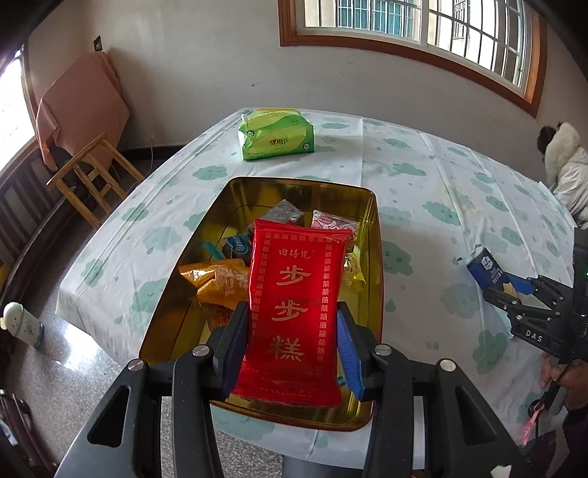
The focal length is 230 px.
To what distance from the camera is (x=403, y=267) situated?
0.236 meters

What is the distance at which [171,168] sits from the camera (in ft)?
1.309

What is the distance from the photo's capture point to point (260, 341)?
103 mm

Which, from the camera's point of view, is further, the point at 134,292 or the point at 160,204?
the point at 160,204

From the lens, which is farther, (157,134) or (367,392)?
(157,134)

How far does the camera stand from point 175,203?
324 millimetres

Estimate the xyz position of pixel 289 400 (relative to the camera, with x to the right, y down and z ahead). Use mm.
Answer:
(-2, 74, 95)

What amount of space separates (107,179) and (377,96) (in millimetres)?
1412

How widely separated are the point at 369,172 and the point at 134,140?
2345 mm

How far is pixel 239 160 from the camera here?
1.280 ft

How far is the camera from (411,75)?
2.552 ft

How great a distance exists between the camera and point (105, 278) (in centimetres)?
23.6

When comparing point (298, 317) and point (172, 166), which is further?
point (172, 166)

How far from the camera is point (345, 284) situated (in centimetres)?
22.6

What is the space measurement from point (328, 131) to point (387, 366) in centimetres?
51.6

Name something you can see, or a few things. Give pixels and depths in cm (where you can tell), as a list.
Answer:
- open gold-lined tin [374,235]
- white coat [566,165]
- orange packet [217,279]: 16.5 cm
- green tissue pack [276,134]: 36.4 cm
- wooden stool [92,172]
- red snack packet [294,309]: 10.8 cm

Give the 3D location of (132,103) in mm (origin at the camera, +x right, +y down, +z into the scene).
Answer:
(-1430, -1312, 1312)

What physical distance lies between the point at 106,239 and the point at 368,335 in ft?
1.312
